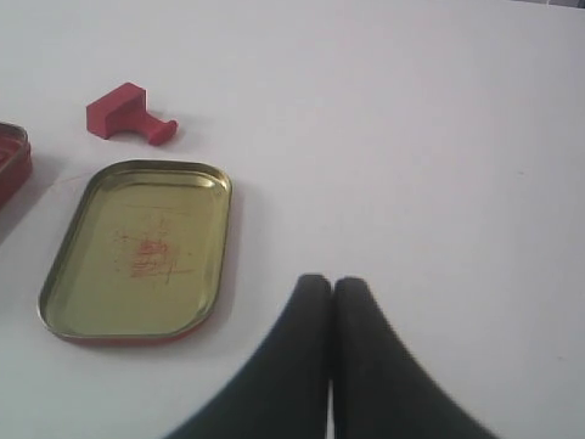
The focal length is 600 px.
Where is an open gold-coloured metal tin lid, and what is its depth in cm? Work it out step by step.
Position in the image: (139, 248)
Edge pixels: (61, 244), (222, 260)
Span in the image = sqrt((222 - 61)^2 + (260 - 244)^2) = 162 px
True span ≈ 9.2 cm
Distance from the camera = focal length * true span / span in the image = 600 * 9.2 / 162 = 34.1 cm
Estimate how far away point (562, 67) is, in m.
0.560
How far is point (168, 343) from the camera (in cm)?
30.0
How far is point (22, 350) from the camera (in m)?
0.291
